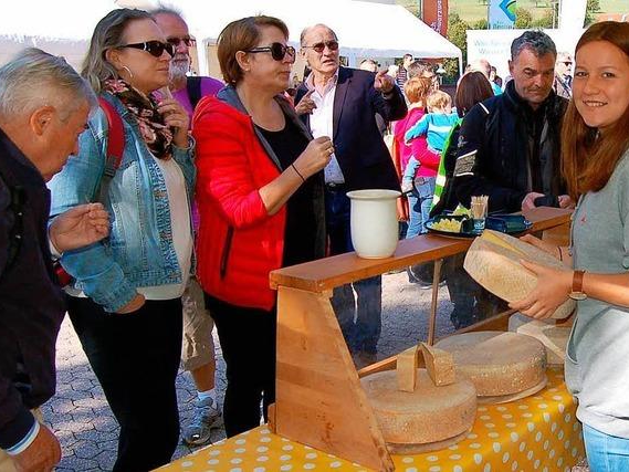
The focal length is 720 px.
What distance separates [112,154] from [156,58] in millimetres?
344

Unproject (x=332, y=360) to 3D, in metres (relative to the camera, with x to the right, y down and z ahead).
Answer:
(0.04, 0.26, 1.49)

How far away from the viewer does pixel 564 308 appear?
74.7 inches

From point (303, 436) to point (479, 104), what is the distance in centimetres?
206

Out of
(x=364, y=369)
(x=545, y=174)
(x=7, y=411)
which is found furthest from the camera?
(x=545, y=174)

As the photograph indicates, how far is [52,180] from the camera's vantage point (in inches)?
72.6

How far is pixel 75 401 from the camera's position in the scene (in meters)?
3.72

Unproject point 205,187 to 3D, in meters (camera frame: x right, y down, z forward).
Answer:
(-0.33, -0.15, 2.18)

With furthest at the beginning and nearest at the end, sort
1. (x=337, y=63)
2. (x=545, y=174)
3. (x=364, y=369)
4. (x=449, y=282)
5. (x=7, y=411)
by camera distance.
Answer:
(x=337, y=63)
(x=545, y=174)
(x=449, y=282)
(x=364, y=369)
(x=7, y=411)

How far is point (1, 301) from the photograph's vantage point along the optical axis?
1.22 metres

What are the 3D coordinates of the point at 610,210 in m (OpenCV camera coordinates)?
(0.60, -0.05, 1.44)

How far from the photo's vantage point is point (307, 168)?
2022 millimetres

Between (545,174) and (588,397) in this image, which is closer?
(588,397)

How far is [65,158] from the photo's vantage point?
139 cm

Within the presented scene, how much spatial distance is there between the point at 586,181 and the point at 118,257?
120 cm

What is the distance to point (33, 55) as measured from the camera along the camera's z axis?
136 centimetres

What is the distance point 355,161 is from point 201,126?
136 cm

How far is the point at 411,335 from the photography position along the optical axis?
213 centimetres

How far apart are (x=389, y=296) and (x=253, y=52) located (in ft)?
2.89

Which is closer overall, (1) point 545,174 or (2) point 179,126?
(2) point 179,126

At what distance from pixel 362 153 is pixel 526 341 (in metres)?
1.70

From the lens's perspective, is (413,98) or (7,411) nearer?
(7,411)

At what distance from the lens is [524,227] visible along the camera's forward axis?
2110 millimetres
